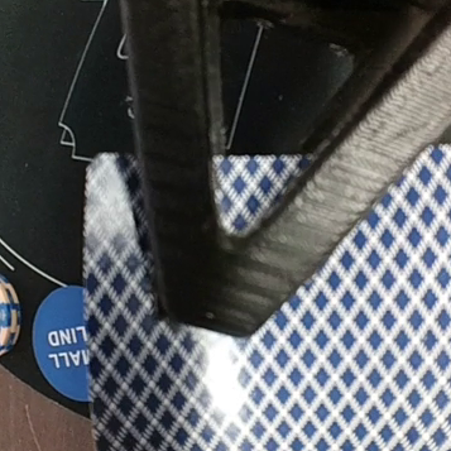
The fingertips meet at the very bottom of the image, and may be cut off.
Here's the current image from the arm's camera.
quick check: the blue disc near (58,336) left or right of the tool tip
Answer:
left
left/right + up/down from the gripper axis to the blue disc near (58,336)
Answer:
left: 3.8 inches; down: 0.9 inches
